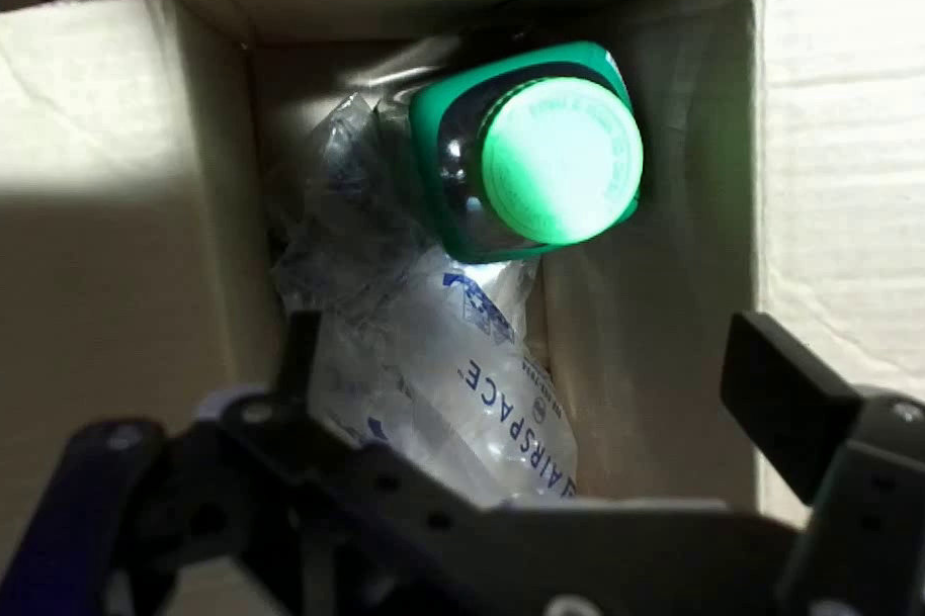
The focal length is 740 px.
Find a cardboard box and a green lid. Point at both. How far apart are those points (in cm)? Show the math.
Cardboard box: at (56, 126), depth ≈ 20.9 cm
Green lid: at (564, 144), depth ≈ 22.8 cm
Offset in the image plane ≈ 14.8 cm
Depth offset = 22.8 − 20.9 = 1.9 cm
Total distance = √(offset in the image plane² + depth offset²) = √(14.8² + 1.9²) = 14.9 cm
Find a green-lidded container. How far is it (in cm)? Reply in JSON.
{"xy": [523, 128], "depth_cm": 22.8}
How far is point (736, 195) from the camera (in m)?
0.24
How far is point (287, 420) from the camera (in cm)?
11.3
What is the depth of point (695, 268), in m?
0.27
